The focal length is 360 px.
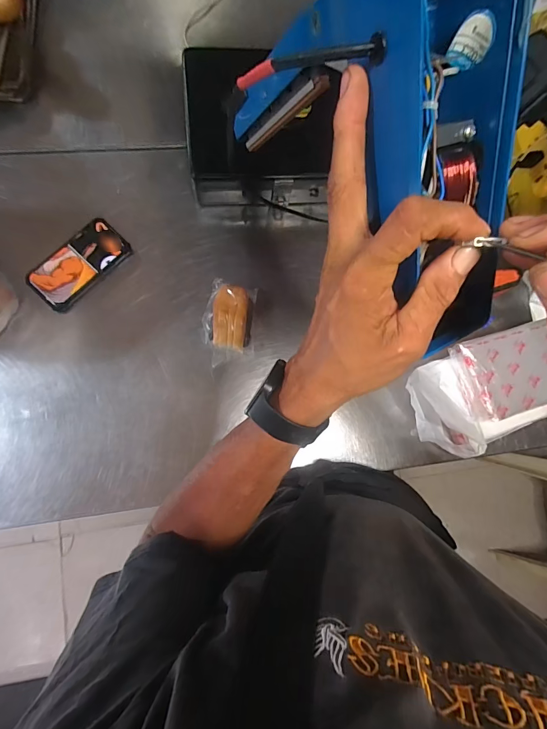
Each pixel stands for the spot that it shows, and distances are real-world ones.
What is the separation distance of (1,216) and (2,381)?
10.86 inches

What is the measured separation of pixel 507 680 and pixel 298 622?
0.365 feet

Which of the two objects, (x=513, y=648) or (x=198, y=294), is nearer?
(x=513, y=648)

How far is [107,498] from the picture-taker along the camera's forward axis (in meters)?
0.55

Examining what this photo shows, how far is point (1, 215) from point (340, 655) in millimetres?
747

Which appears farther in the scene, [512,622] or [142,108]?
[142,108]

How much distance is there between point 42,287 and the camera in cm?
57.0

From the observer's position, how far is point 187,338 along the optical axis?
608 mm

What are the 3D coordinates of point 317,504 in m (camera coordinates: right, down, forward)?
(0.046, 0.147, 0.374)

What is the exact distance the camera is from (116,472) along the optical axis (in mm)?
564

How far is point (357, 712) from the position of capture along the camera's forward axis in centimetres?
16.0

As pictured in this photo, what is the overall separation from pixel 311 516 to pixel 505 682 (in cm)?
17.7

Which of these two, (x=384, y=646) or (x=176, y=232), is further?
(x=176, y=232)

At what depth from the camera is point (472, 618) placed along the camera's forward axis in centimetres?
23.1

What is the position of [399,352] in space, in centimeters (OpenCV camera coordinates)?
(7.1, -0.6, 20.1)

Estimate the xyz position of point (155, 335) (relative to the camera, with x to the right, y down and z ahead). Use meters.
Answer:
(-0.199, -0.049, 0.601)

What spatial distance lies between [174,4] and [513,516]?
1.81 meters

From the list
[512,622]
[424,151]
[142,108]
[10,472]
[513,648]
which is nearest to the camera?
[424,151]

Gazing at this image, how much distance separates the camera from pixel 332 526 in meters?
0.33

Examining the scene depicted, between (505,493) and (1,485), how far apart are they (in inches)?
61.29

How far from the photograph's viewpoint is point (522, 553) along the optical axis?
4.484 feet

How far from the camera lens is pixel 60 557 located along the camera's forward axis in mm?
1281

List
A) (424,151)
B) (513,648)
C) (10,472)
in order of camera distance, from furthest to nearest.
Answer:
(10,472)
(513,648)
(424,151)
